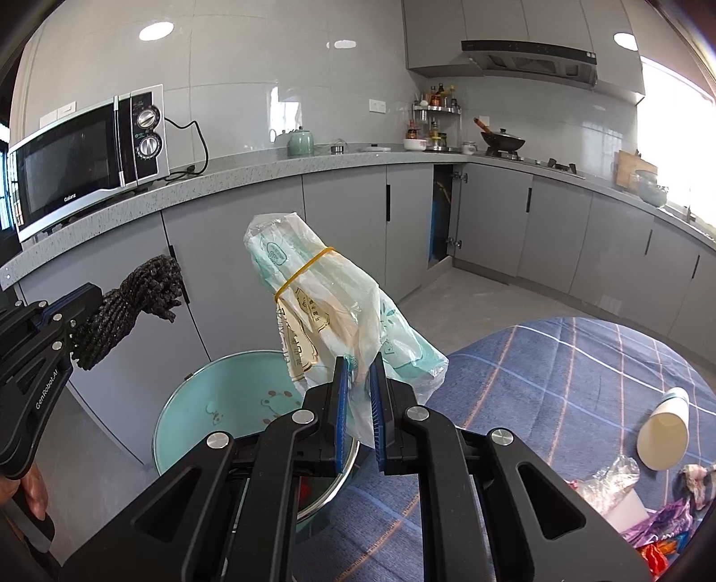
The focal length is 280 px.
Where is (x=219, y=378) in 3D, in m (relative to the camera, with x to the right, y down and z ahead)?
(-0.172, 0.109, 0.311)

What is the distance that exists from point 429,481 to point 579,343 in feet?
1.190

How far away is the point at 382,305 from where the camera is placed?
13.5cm

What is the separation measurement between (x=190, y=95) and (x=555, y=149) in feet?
7.400

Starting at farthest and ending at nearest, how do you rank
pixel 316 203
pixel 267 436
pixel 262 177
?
pixel 316 203 → pixel 262 177 → pixel 267 436

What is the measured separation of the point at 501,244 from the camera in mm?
1552

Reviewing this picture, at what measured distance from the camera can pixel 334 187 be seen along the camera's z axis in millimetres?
813

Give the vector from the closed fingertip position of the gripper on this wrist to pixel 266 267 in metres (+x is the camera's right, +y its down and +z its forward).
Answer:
(-0.053, -0.052, 0.030)

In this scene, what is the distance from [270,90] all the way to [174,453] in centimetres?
142.8

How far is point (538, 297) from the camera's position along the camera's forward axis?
4.861ft

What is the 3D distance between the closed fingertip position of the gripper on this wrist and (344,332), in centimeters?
1.9

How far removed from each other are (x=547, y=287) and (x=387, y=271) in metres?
1.098

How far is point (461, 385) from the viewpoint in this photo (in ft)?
0.808

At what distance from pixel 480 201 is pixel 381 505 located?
1.731 meters

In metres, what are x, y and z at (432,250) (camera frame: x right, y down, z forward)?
(0.506, -0.281, 1.736)

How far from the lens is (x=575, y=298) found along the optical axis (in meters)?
1.321

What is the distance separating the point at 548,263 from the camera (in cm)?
137.8

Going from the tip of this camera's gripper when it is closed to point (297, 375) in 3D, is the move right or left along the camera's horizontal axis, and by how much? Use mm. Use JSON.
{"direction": "left", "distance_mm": 30}

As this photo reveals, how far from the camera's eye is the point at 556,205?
3.940 ft

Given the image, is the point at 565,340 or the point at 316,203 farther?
the point at 316,203

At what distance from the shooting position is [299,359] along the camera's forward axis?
0.446ft

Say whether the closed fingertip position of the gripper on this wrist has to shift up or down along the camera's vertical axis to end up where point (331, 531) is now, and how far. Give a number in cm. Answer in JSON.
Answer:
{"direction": "down", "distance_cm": 12.3}

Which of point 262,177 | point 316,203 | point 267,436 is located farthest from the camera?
point 316,203

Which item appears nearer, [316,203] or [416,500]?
[416,500]

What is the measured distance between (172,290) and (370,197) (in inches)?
34.67

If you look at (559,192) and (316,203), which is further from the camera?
(559,192)

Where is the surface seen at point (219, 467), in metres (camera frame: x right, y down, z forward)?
(-0.033, 0.043, 0.052)
